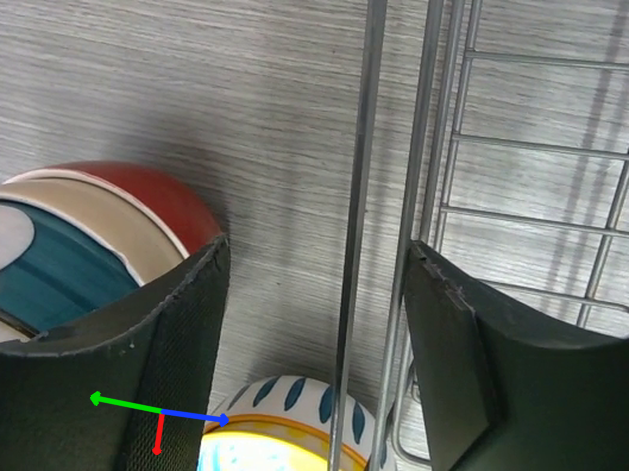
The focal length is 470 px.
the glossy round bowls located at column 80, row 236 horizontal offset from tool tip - 7.6 cm left
